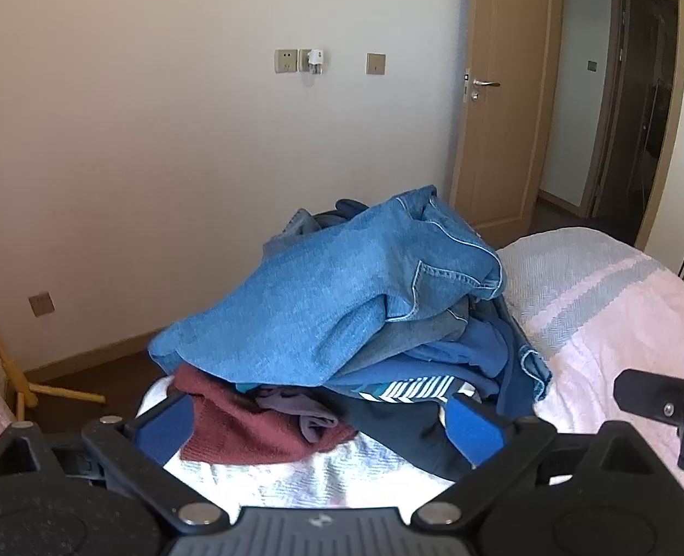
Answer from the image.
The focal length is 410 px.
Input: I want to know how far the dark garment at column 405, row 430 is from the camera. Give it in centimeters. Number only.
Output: 46.4
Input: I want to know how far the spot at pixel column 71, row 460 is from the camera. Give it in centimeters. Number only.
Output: 7.7
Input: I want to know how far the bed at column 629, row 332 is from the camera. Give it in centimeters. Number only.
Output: 68.5
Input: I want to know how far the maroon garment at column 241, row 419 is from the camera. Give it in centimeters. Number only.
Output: 47.9
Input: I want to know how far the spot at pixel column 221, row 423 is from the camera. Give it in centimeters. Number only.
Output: 48.5
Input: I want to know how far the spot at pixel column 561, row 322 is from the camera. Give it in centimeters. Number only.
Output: 70.4
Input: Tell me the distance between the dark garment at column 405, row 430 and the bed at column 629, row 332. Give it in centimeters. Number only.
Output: 56.9
